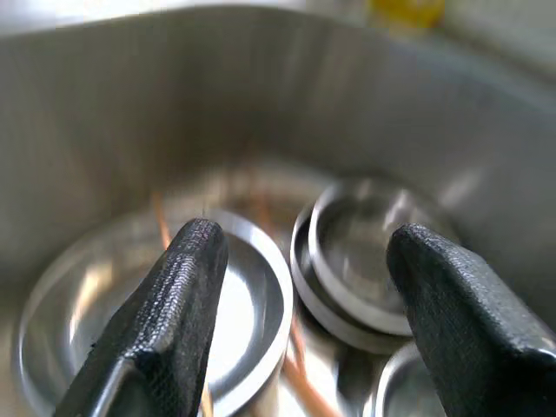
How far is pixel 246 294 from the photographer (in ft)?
0.961

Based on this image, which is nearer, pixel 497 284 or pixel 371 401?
pixel 497 284

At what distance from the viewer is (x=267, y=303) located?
11.17 inches

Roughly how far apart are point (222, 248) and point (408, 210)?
33.2 cm

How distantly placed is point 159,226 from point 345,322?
7.41 inches

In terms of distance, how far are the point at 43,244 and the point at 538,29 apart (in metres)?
0.448

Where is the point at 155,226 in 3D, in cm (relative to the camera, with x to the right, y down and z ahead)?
(-11.4, 1.9, 32.3)

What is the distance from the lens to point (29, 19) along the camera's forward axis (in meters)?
0.192

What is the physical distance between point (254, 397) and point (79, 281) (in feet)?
0.542

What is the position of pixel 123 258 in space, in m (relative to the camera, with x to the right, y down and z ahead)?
(-0.133, 0.046, 0.302)

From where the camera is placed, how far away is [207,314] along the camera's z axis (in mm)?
77

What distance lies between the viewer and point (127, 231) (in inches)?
12.29

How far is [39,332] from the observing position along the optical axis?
9.89 inches

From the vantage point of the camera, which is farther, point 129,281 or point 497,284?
point 129,281

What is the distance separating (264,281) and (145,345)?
0.245m

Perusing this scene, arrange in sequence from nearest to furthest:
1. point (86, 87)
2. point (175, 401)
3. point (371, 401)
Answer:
point (175, 401), point (86, 87), point (371, 401)

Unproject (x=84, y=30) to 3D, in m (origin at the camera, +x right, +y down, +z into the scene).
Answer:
(-0.118, -0.106, 0.214)

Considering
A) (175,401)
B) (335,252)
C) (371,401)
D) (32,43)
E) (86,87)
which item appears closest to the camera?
(175,401)

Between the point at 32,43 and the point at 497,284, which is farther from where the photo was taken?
the point at 32,43

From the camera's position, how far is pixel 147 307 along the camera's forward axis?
61 mm

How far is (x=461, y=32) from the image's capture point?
344mm

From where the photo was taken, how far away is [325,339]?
320 mm

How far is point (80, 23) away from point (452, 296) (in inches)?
9.59
